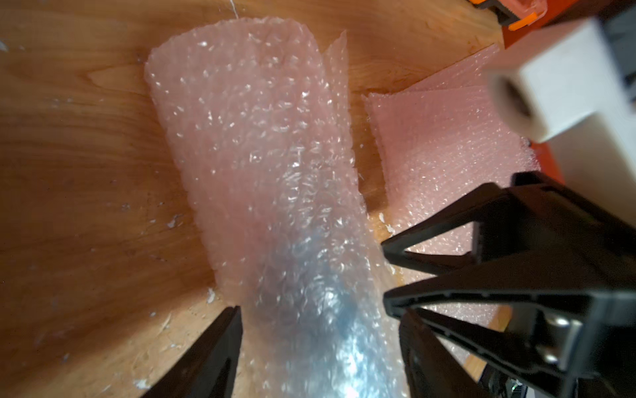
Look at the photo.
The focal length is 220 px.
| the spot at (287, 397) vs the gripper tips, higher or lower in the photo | lower |
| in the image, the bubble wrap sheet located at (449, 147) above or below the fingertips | above |
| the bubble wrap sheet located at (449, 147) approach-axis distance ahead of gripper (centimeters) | 21 |
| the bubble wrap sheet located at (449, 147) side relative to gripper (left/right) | right |
